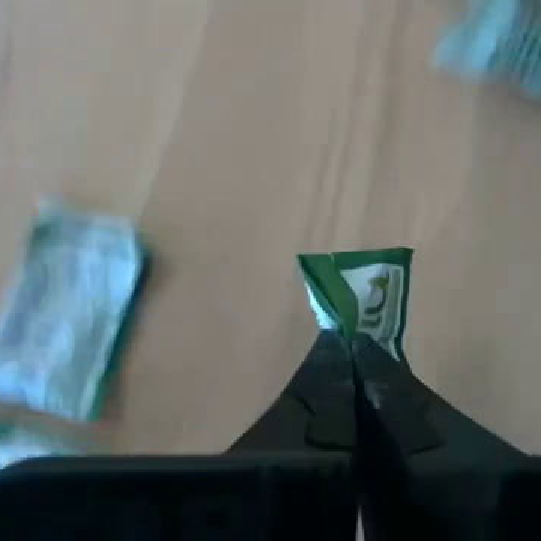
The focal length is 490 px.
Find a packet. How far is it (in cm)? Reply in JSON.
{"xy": [48, 362], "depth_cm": 13.0}
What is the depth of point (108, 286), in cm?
13.6
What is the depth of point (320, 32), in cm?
15.8
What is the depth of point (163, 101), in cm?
15.0
